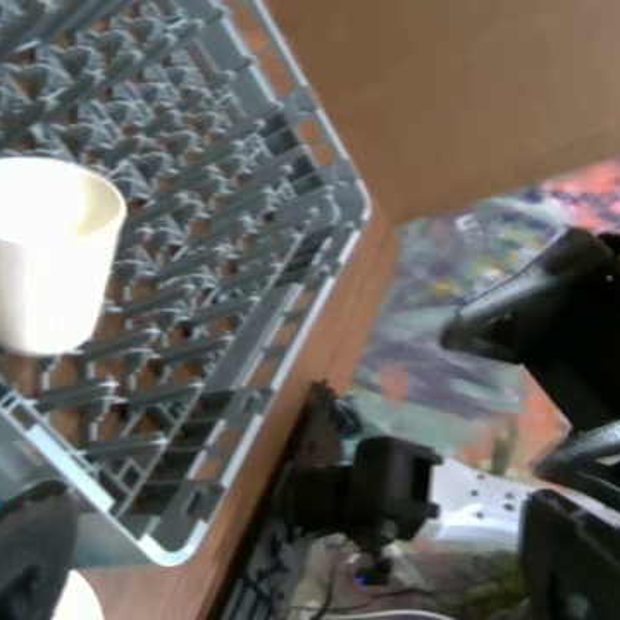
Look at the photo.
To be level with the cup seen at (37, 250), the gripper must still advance 17.3 cm.
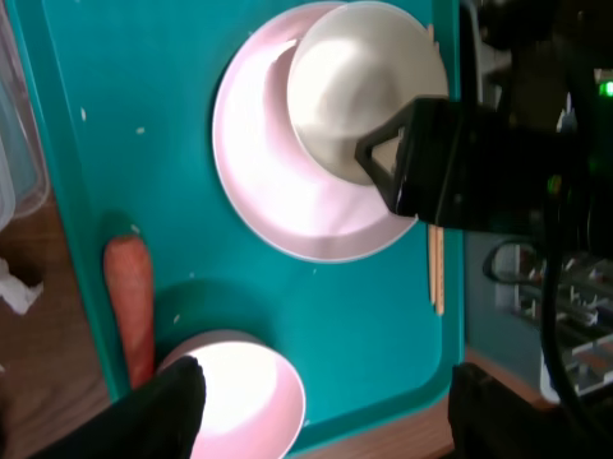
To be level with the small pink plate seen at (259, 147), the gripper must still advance 22.7 cm.
